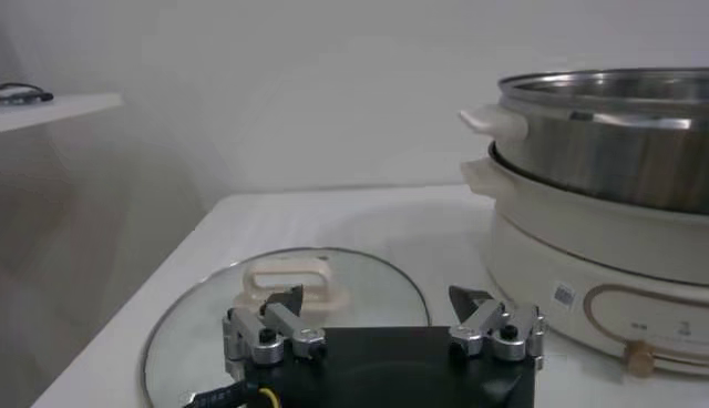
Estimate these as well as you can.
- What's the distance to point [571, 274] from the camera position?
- Estimated at 30.2 centimetres.
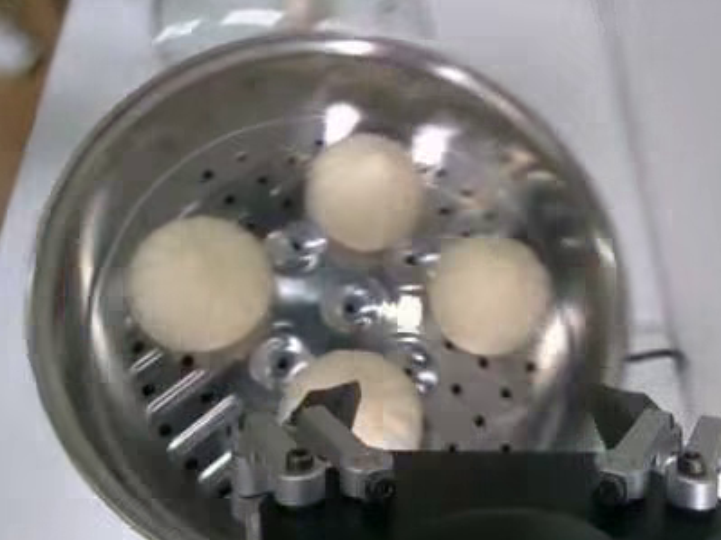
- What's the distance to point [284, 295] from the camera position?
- Estimated at 36.0 centimetres.
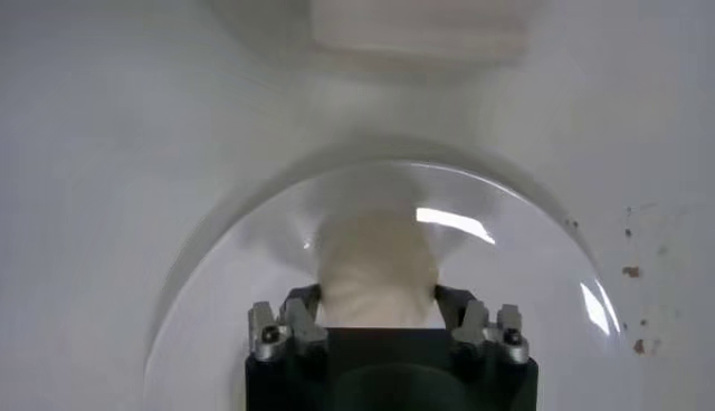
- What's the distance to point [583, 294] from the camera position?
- Estimated at 24.5 centimetres.
